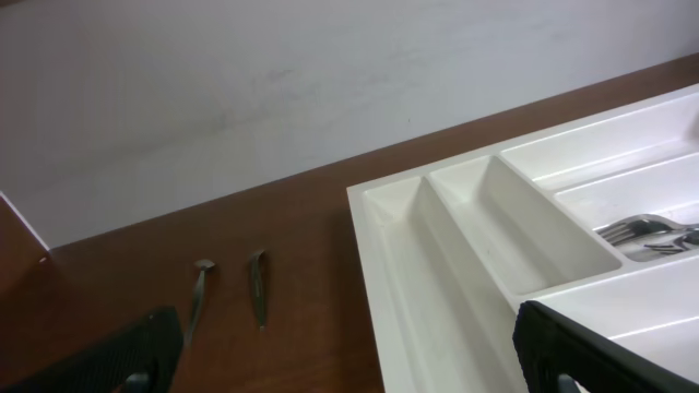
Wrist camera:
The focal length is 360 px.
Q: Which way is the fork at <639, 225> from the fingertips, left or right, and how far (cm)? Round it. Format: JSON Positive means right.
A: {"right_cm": 26}
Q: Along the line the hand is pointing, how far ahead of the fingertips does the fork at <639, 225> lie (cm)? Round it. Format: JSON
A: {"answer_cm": 20}
